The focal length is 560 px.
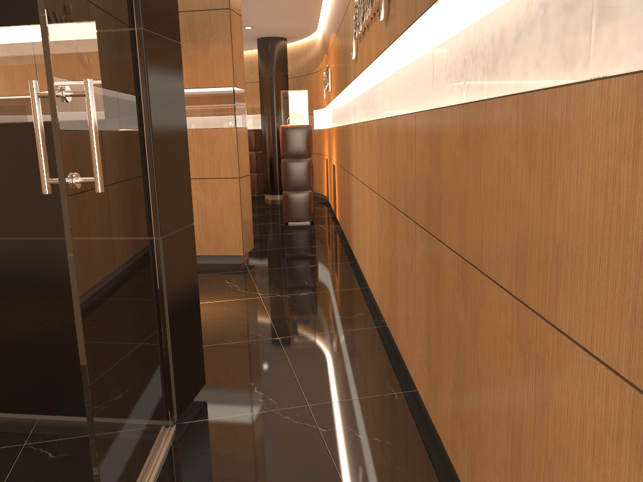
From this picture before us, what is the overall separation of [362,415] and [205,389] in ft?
2.96

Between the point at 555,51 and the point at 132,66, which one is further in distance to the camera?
the point at 132,66

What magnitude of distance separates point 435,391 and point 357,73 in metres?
3.31

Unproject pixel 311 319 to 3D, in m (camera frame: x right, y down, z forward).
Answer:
(-0.08, 0.59, 4.16)

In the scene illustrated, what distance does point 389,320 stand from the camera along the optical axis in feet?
11.8

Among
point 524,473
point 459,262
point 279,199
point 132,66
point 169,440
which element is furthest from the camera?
point 279,199

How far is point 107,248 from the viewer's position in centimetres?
185

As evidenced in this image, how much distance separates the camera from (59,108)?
1.52m

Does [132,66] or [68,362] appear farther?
[68,362]

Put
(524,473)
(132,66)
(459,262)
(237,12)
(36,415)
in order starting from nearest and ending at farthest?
(524,473) → (459,262) → (132,66) → (36,415) → (237,12)

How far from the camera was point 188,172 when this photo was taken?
2.77m

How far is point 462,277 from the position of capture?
6.27ft

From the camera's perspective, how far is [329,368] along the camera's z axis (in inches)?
129

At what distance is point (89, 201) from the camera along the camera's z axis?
171cm

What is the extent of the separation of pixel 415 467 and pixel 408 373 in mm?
923

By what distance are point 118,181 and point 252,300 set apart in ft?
9.13

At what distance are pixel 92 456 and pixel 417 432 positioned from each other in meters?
1.45

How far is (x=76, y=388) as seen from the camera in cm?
266

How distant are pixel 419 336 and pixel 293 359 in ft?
3.44

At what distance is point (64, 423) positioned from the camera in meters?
2.74

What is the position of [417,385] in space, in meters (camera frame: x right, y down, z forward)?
(0.48, 0.71, 2.75)

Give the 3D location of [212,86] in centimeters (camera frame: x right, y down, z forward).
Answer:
(-111, -157, 566)

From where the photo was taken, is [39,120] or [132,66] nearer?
[39,120]
